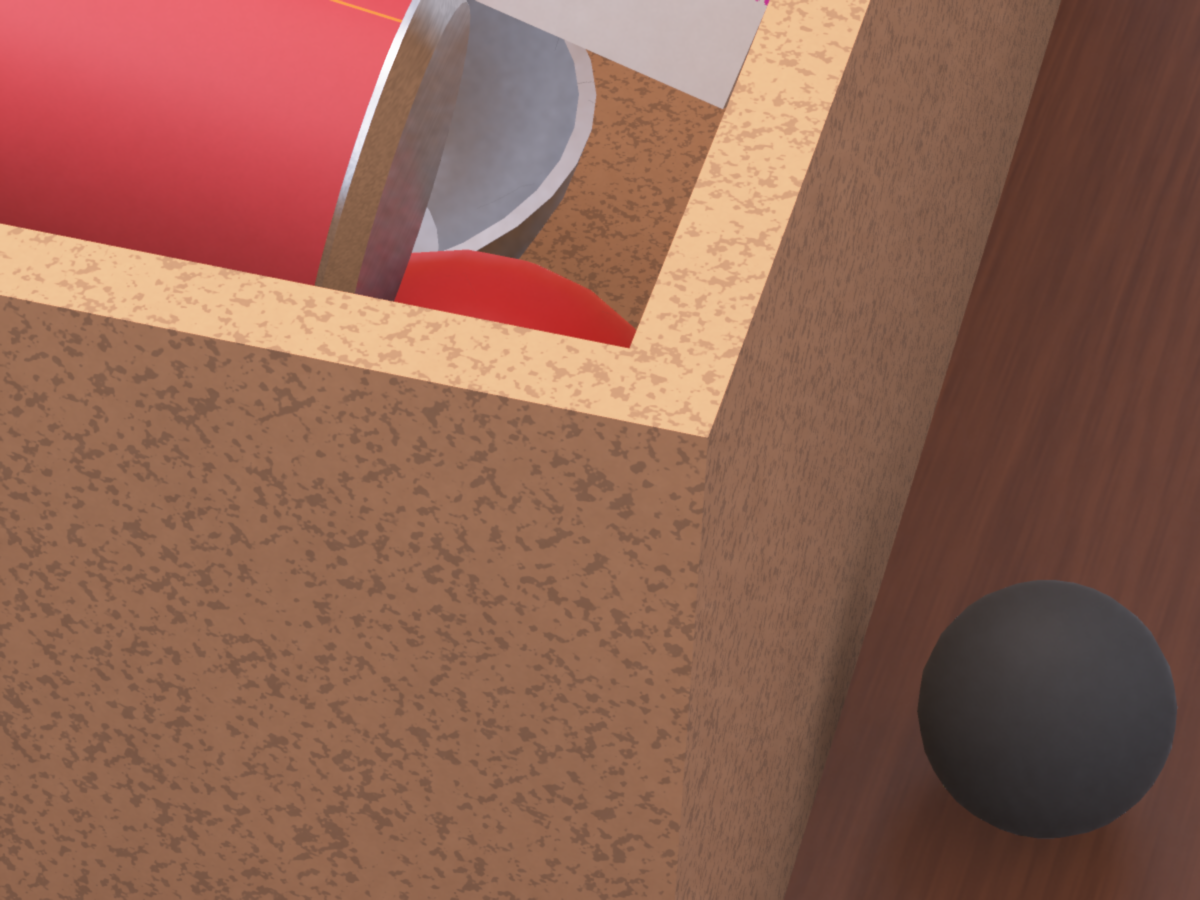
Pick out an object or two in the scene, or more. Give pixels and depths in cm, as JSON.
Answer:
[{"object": "ball", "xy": [1047, 709], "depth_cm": 60.3}]

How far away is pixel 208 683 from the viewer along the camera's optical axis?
19.22 inches

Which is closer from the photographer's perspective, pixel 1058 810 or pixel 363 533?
pixel 363 533

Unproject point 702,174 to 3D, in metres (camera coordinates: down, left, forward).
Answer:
(-0.033, -0.012, 0.476)

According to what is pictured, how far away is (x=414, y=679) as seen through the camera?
18.83 inches

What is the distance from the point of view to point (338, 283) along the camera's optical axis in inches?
21.46

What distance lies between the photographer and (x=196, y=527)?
0.471 metres

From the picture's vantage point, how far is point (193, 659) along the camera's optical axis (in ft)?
1.595

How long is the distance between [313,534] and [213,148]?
9.1 cm

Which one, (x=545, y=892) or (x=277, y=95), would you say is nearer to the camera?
(x=545, y=892)

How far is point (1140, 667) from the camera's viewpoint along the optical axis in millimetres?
609

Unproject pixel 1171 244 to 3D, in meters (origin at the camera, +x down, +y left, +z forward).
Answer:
(-0.038, -0.105, 0.742)

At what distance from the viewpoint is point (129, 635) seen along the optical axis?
486 mm

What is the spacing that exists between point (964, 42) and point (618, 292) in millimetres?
112

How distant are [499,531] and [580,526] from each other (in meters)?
0.010

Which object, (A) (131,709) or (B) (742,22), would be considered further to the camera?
(B) (742,22)

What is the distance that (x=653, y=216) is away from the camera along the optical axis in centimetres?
73.7

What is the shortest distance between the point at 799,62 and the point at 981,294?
241 millimetres
